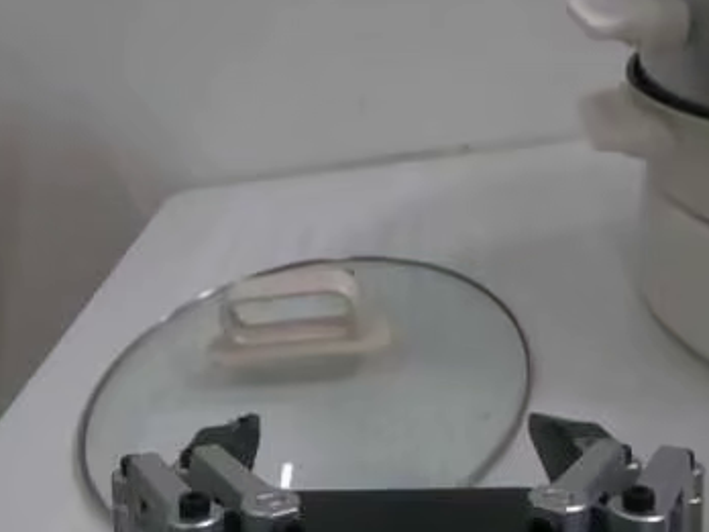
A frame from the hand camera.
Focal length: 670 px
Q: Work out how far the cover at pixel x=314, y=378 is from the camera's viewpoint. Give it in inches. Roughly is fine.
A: 17 in
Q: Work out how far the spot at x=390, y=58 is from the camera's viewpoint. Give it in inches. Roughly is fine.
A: 27 in
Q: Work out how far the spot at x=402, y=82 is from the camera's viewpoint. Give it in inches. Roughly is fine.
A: 28 in
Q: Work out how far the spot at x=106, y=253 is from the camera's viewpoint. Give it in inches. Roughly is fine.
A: 33 in
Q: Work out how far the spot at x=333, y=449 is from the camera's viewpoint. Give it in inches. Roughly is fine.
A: 15 in
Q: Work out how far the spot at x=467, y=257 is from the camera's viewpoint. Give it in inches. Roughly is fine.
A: 21 in
